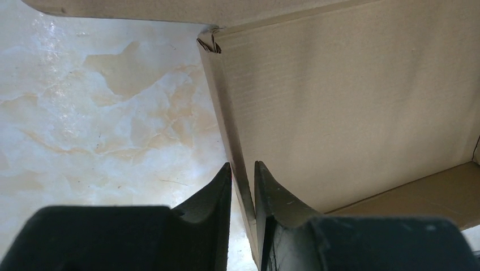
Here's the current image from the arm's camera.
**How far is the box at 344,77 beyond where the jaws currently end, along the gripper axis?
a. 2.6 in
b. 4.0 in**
a

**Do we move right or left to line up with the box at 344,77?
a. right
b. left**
a

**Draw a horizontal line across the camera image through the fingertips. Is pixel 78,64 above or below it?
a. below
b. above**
b

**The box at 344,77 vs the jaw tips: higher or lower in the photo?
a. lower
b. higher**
b

